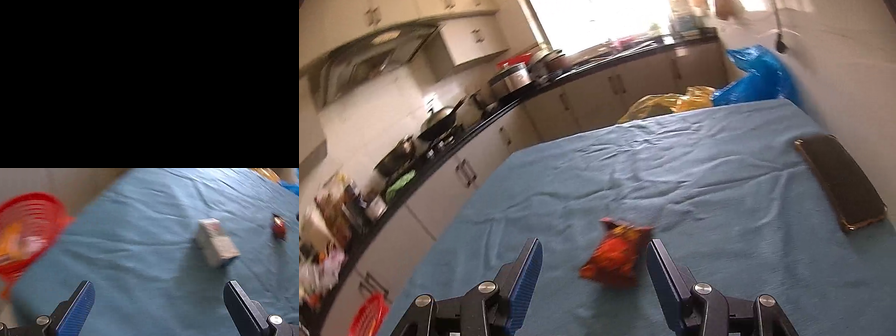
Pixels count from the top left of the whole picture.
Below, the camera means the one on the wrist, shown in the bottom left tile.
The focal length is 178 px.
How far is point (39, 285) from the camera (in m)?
0.20
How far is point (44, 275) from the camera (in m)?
0.21
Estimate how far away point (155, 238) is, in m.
0.29
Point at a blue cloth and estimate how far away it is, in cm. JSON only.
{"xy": [131, 272], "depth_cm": 24.1}
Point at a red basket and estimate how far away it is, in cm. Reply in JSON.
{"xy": [15, 229], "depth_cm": 28.8}
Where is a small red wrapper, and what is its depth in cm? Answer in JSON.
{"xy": [278, 228], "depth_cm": 34.7}
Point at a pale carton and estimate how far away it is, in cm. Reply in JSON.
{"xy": [215, 243], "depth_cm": 26.2}
